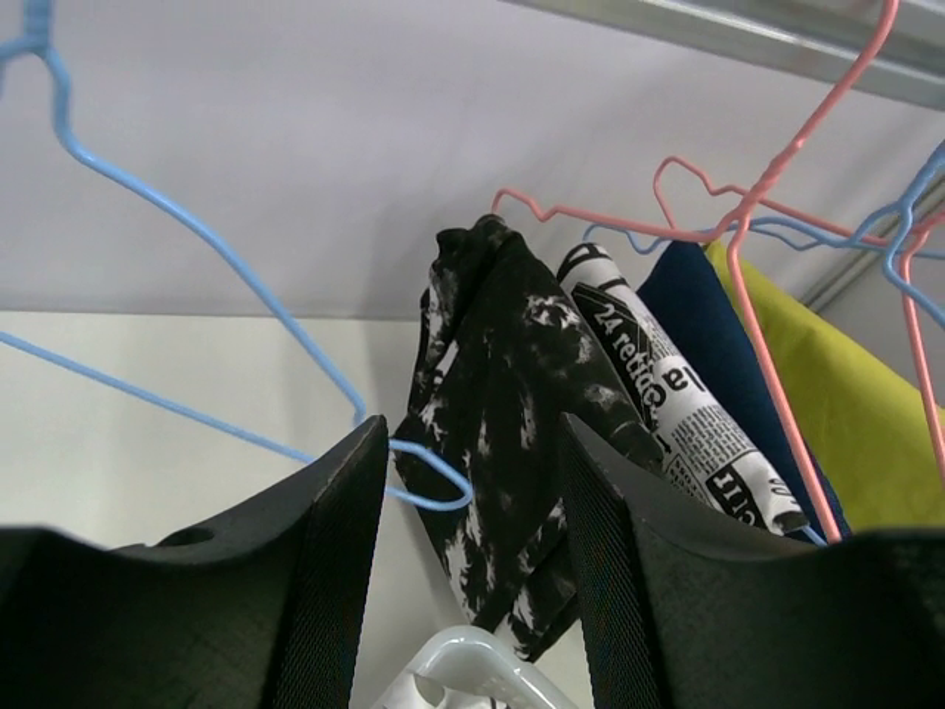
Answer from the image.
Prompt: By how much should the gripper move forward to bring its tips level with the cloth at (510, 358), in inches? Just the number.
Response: 6.0

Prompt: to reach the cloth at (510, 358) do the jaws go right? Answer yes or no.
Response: yes

